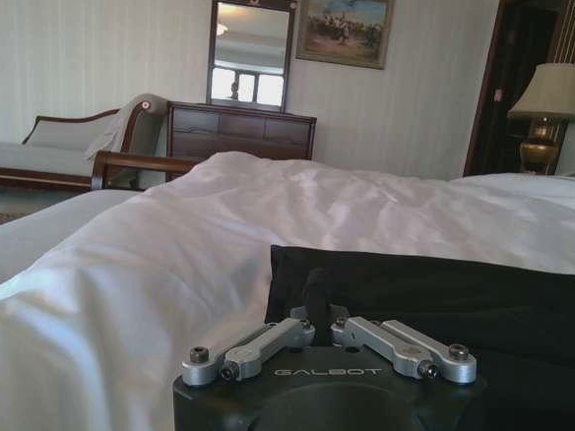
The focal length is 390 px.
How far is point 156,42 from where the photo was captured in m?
3.36

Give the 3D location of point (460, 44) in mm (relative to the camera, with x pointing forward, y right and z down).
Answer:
(3541, 1583, -1564)

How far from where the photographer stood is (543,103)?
2.30m

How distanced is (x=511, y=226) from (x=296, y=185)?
0.48 m

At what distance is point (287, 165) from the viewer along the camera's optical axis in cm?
138.5

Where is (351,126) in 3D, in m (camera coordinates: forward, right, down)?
(3.634, 0.603, -0.829)

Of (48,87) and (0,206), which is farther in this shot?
(48,87)

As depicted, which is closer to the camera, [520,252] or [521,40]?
[520,252]

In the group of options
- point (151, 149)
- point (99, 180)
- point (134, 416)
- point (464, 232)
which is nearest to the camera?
point (134, 416)

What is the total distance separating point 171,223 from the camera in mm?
375

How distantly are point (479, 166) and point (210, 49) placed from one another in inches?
105.29

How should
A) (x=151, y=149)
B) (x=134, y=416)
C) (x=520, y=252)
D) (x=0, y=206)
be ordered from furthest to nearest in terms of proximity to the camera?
(x=151, y=149), (x=0, y=206), (x=520, y=252), (x=134, y=416)

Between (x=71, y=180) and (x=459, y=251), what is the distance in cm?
294.0

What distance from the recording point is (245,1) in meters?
3.28

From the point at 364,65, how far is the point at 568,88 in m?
1.69

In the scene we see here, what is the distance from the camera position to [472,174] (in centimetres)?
365.2

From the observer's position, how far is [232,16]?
3.32 metres

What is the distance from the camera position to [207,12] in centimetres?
334.1

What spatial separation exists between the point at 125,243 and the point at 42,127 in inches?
145.88

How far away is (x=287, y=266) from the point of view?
14.05 inches

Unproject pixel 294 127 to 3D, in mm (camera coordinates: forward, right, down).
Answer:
(3109, 61, -699)

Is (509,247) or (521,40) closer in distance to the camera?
(509,247)

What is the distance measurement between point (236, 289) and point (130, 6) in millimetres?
3694
